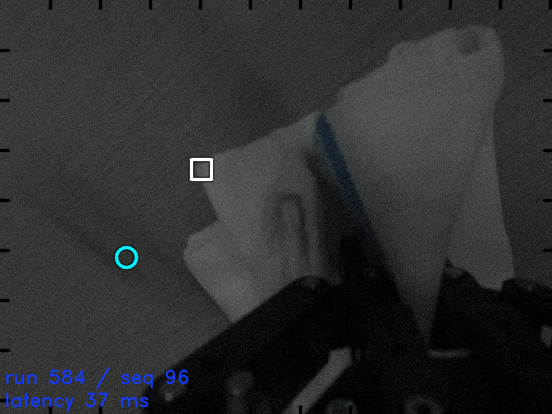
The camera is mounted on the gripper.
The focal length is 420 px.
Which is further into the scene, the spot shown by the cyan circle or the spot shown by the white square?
The spot shown by the cyan circle.
